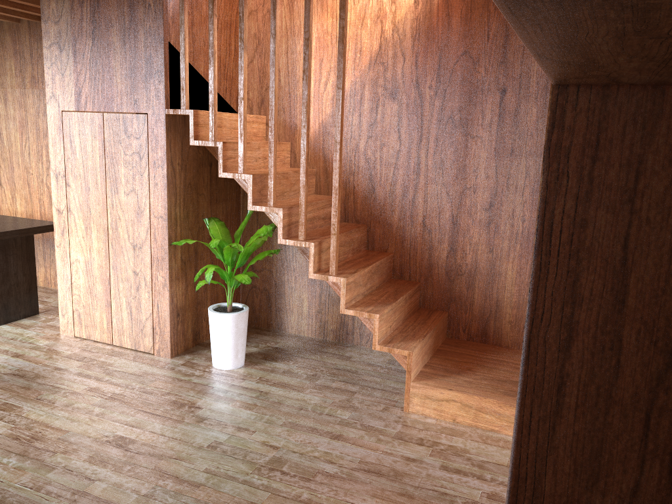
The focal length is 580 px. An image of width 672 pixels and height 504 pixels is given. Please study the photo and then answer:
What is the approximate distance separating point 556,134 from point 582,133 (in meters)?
0.01

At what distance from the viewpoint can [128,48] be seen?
3521mm

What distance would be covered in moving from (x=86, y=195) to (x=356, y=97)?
1901mm

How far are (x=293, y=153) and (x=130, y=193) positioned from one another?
1.13 m

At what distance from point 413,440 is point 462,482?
394 millimetres

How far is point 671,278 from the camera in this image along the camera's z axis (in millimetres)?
325

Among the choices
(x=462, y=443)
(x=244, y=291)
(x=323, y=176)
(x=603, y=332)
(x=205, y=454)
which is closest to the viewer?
(x=603, y=332)

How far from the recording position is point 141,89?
3.54 meters

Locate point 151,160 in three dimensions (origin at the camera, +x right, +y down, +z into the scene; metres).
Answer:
(-1.20, -0.59, 3.60)

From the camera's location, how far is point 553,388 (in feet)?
1.18

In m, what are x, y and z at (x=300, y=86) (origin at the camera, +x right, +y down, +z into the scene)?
(-0.31, -1.17, 4.02)

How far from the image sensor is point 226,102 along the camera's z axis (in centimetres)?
436

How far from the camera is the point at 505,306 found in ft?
12.2

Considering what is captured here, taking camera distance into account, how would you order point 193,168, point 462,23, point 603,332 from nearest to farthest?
point 603,332, point 462,23, point 193,168

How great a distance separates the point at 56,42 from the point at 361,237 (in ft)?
7.65

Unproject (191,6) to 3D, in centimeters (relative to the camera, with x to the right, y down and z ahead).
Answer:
(-112, -182, 425)

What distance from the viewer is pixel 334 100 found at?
155 inches

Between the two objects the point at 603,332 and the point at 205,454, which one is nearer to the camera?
the point at 603,332

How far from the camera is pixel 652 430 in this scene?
1.12ft

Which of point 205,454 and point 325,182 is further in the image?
point 325,182

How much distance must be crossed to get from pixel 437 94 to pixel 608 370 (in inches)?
139

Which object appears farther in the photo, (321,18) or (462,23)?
(321,18)

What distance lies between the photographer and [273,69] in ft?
10.5
